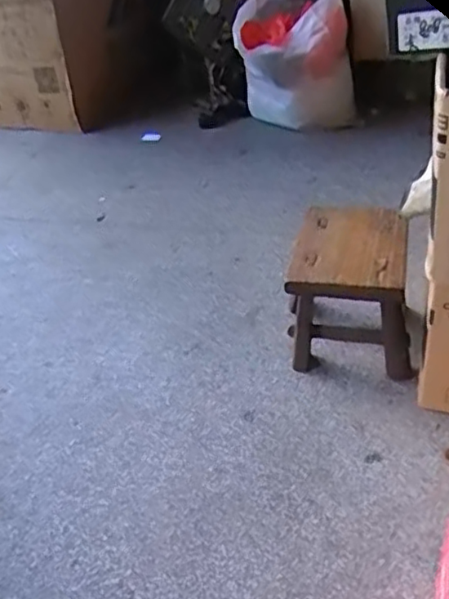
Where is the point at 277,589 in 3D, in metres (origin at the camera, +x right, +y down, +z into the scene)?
(0.064, 0.346, 0.727)

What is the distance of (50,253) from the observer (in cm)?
138.1

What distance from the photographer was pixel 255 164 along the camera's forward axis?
5.352 feet

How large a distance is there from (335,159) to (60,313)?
32.47 inches

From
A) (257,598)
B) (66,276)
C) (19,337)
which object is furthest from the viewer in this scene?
(66,276)

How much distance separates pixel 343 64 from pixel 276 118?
0.723 feet

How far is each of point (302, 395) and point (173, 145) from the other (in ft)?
3.447

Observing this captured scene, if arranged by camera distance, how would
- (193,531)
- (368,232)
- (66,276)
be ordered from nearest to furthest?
(193,531), (368,232), (66,276)

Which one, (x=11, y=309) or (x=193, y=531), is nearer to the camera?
(x=193, y=531)

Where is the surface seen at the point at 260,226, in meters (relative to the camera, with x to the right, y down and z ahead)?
(0.078, -0.156, 1.367)

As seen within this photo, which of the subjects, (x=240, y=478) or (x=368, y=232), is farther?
(x=368, y=232)

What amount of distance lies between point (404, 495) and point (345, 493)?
0.076 m

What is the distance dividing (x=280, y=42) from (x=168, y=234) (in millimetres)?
636

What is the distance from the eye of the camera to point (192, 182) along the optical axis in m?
1.574

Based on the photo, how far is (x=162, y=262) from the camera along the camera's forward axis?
1.307m

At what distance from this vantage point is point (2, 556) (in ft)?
2.570

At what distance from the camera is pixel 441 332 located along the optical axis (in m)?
0.845

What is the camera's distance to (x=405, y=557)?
29.26 inches

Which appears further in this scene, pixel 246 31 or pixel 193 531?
pixel 246 31

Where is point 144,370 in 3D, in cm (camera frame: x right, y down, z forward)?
(-13.7, 12.1, 105.0)

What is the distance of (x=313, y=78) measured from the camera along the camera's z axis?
166.3cm

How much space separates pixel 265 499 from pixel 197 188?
2.942 feet

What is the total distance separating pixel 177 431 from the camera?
3.078 ft
